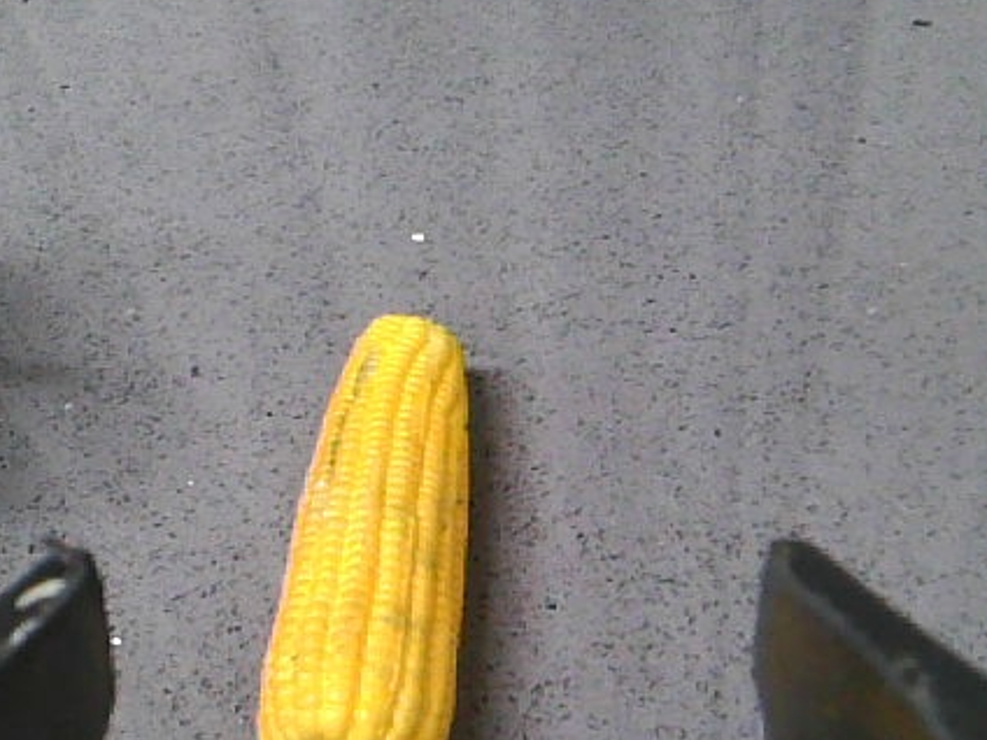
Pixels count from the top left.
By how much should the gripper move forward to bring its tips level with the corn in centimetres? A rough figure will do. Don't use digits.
sixteen centimetres
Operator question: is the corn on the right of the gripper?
no
